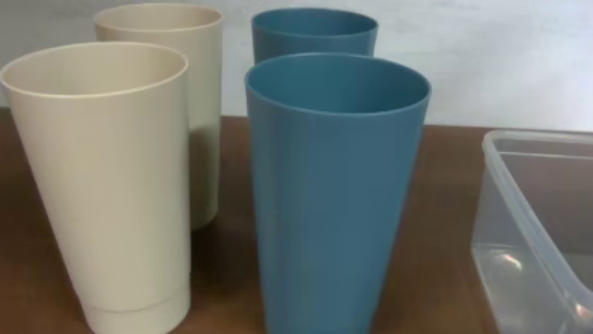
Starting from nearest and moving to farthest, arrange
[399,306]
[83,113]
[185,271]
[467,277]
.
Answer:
[83,113], [185,271], [399,306], [467,277]

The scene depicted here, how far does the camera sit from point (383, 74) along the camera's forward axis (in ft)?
0.886

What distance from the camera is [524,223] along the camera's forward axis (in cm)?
26.3

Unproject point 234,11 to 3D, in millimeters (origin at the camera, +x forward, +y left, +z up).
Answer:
(574, 72, 179)

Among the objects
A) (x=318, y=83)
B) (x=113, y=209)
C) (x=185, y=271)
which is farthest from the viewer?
(x=185, y=271)

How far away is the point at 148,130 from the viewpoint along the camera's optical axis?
232mm

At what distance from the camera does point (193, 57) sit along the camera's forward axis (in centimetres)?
32.7

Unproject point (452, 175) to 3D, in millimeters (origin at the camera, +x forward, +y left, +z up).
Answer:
(510, -162, -9)

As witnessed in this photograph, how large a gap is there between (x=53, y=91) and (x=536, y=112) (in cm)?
55.8

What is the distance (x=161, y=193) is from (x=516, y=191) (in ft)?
0.669

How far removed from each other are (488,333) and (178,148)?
23.3cm

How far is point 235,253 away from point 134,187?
0.507 ft

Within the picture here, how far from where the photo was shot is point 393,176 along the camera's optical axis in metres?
0.227

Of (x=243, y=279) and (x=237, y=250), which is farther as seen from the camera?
(x=237, y=250)

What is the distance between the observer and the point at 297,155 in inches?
8.55

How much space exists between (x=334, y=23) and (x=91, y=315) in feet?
0.859

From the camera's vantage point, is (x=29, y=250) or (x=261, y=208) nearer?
(x=261, y=208)

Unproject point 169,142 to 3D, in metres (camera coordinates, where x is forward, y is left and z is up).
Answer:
(0.246, 0.064, 0.012)

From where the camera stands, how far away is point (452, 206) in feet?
1.498

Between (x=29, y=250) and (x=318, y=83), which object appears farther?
(x=29, y=250)

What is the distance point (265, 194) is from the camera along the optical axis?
244 millimetres

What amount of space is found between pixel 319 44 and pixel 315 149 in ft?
0.424

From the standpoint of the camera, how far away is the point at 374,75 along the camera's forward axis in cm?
27.4
